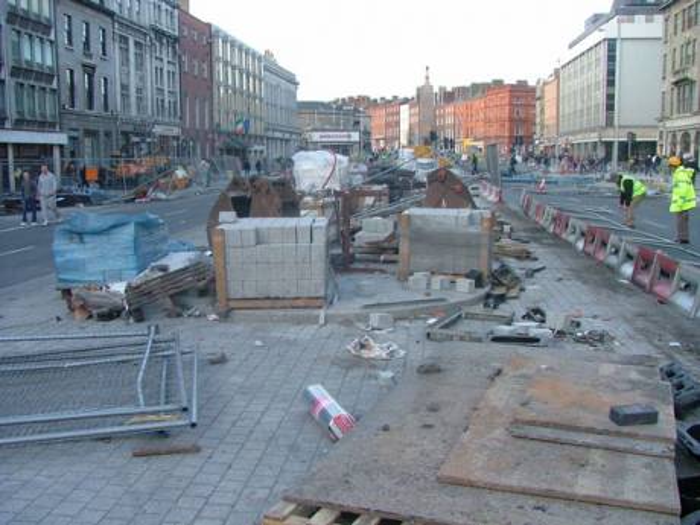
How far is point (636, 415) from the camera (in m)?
4.883
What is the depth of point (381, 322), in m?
9.695
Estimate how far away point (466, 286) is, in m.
11.367
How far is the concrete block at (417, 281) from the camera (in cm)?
1164.1
